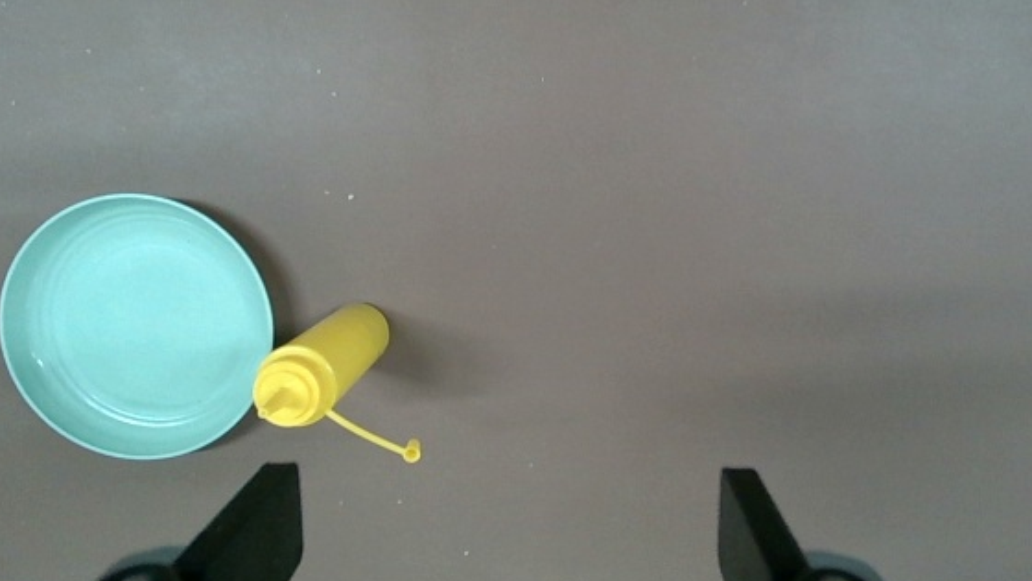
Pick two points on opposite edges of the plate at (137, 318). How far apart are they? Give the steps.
Real size ≈ 19.6 cm
Opposite edges: (89, 446), (178, 204)
Size in the image = √((178 − 89)² + (446 − 204)²) = 258 px
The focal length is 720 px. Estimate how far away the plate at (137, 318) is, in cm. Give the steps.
Distance from the camera = focal length × real size / size in the image = 720 × 19.6 / 258 = 54.7 cm
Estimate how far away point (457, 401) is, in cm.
55.1
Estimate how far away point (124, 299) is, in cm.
53.5
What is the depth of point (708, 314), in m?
0.548
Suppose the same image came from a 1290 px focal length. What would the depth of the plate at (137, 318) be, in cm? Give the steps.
Distance from the camera = focal length × real size / size in the image = 1290 × 19.6 / 258 = 98.0 cm
